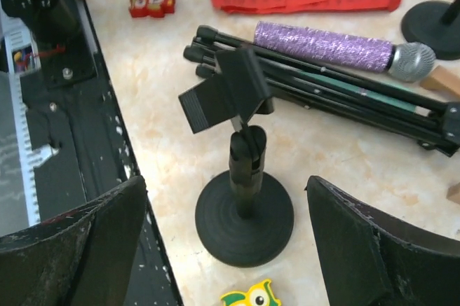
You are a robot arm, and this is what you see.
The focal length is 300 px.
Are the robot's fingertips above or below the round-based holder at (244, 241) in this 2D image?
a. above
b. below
a

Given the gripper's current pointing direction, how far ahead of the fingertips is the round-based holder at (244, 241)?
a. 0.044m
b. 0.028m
a

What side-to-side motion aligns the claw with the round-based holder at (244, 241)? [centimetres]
Right: 1.4cm.

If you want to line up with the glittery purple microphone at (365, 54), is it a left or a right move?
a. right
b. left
a

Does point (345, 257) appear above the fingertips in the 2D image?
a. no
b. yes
a

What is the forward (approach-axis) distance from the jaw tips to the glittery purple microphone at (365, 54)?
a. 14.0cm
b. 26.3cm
b

